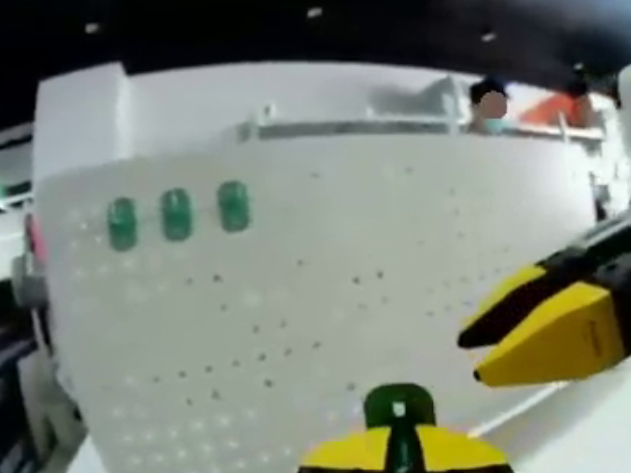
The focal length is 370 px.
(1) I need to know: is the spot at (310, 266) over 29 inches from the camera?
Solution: No
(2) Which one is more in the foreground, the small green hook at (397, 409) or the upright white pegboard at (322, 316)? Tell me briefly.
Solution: Should be the small green hook.
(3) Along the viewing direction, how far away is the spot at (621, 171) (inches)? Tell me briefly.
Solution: About 134 inches.
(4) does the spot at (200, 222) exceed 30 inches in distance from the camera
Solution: No
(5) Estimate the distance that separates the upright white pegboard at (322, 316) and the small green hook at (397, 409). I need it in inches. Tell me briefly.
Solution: Roughly 9 inches.
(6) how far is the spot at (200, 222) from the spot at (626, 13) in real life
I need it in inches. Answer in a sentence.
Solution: I'd say 159 inches.
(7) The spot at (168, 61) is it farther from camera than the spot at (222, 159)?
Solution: Yes
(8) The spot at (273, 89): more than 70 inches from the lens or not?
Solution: Yes
